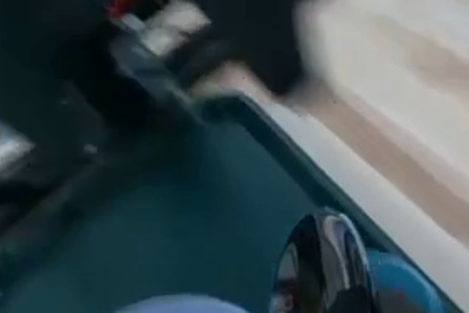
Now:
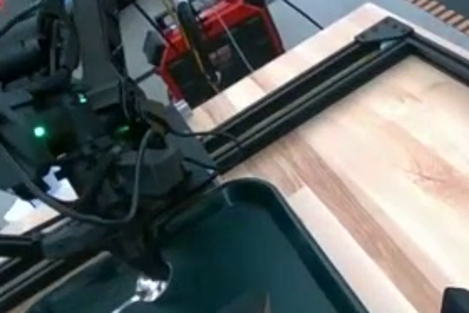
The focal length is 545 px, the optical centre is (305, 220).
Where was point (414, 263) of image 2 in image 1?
[422, 164]
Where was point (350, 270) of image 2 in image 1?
[348, 180]
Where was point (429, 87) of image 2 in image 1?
out of view
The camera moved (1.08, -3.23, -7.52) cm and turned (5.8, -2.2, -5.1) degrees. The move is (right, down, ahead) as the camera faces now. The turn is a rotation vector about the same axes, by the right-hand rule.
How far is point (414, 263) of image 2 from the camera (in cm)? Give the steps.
Match in image 1: (422, 164)
Lens distortion: small
With the camera's turn undone = (422, 164) rotated by (-5.8, 2.2, 5.1) degrees = (446, 231)
Disparity in x = 446 - 414 = 32 px
Pixels from centre = 446 - 305 = 141 px
Depth = (focal length * move right - pixels from centre * move ahead) / disparity = (545 * 1.08 - 141 * (-7.52)) / 32 = (588.6 - (-1060.32)) / 32 = 1648.92 / 32 = 51.5 cm
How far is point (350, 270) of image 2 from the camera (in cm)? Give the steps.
Match in image 1: (348, 180)
Lens distortion: small
With the camera's turn undone = (348, 180) rotated by (-5.8, 2.2, 5.1) degrees = (370, 240)
Disparity in y = 240 - 270 = -30 px
Pixels from centre = 240 - 220 = 20 px
Depth = (focal length * move down - pixels from centre * move ahead) / disparity = (545 * (-3.23) - 20 * (-7.52)) / (-30) = (-1760.35 - (-150.4)) / (-30) = -1609.95 / (-30) = 53.7 cm
